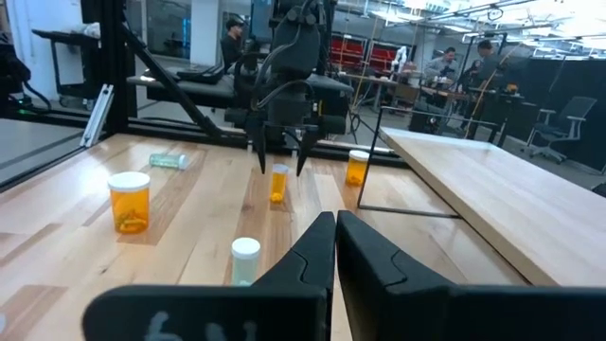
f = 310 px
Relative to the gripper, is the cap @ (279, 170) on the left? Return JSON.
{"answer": true}
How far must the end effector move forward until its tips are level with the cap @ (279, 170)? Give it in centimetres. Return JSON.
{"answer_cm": 38.4}
